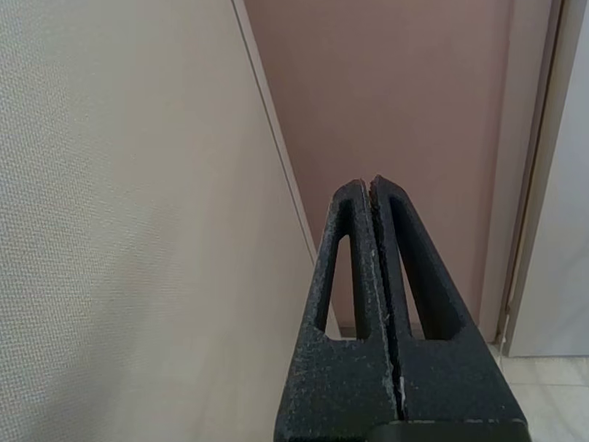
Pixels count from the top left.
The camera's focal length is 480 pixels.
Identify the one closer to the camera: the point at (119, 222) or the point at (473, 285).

point at (119, 222)

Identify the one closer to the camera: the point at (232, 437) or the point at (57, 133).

point at (57, 133)

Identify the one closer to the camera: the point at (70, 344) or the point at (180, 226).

point at (70, 344)

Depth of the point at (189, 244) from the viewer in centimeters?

32.4

